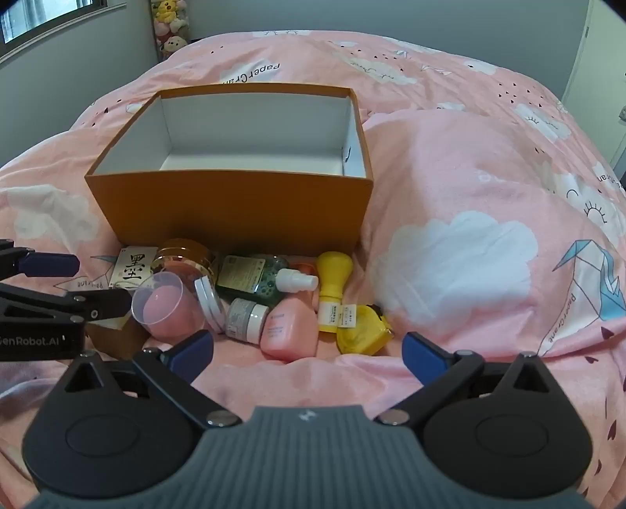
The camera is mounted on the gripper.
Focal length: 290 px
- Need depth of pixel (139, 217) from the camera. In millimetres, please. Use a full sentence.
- Looking through the camera, pixel (139, 217) is about 283 mm away.
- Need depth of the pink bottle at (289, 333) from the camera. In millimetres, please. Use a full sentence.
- Looking through the camera, the pink bottle at (289, 333) is about 255 mm away.
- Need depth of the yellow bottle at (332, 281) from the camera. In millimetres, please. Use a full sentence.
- Looking through the camera, the yellow bottle at (332, 281) is about 295 mm away.
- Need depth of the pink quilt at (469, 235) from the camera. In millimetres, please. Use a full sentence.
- Looking through the camera, the pink quilt at (469, 235) is about 230 mm away.
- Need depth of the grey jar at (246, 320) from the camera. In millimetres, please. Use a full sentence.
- Looking through the camera, the grey jar at (246, 320) is about 266 mm away.
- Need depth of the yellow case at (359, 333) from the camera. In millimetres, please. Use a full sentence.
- Looking through the camera, the yellow case at (359, 333) is about 271 mm away.
